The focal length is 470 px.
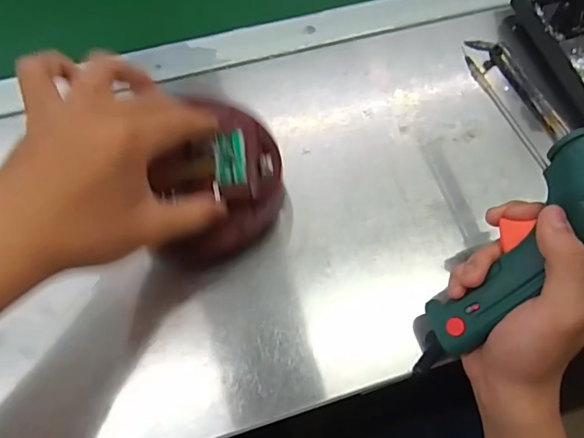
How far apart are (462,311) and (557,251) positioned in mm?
73

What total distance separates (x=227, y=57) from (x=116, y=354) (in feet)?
0.90

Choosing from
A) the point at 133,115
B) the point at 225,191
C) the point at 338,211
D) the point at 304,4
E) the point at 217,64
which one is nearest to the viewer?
the point at 133,115

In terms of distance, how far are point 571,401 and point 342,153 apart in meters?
1.04

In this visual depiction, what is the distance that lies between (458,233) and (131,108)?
0.24 metres

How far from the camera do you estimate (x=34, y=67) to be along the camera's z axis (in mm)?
301

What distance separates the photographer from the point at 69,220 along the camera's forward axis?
0.833 ft

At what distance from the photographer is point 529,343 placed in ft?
0.79

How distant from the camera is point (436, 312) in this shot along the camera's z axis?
0.30m

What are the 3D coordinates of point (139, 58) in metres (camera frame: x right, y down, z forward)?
(-0.127, -0.137, 0.446)

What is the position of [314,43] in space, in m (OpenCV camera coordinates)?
(0.024, -0.160, 0.450)

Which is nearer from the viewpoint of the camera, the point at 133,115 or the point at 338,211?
the point at 133,115

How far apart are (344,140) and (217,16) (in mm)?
252

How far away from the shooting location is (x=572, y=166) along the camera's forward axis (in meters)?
0.26

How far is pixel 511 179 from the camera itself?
1.206 ft

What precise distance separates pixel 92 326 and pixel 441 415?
12.98 inches

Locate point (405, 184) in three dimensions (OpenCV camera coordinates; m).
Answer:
(0.094, -0.027, 0.376)

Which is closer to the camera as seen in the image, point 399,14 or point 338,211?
point 338,211

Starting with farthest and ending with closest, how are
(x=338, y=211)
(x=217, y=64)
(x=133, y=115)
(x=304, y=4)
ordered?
(x=304, y=4) → (x=217, y=64) → (x=338, y=211) → (x=133, y=115)

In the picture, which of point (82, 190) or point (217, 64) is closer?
point (82, 190)

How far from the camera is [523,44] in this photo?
1.444ft

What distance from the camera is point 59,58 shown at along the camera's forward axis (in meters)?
0.32

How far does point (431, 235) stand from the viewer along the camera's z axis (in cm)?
35.3
